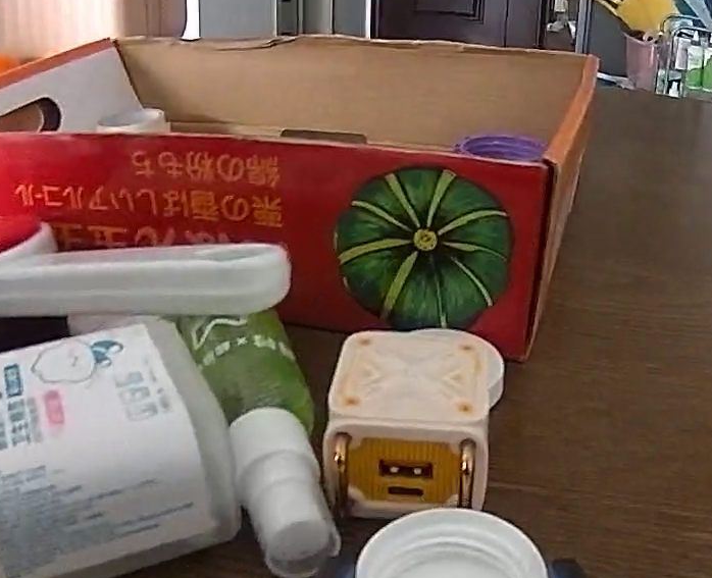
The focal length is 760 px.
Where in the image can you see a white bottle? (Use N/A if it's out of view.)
(63, 468)
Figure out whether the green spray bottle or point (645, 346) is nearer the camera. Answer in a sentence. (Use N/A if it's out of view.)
Looking at point (645, 346) and the green spray bottle, what sits nearer the lens is the green spray bottle.
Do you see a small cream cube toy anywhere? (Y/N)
Y
